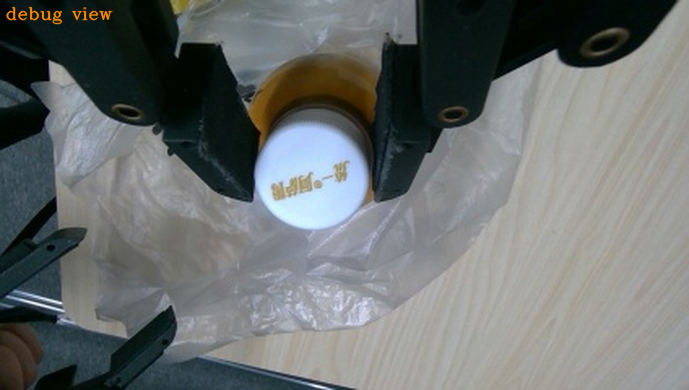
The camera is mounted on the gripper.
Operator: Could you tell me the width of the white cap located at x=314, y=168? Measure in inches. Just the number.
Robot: 1.1
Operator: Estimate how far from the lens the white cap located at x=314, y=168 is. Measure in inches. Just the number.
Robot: 3.6
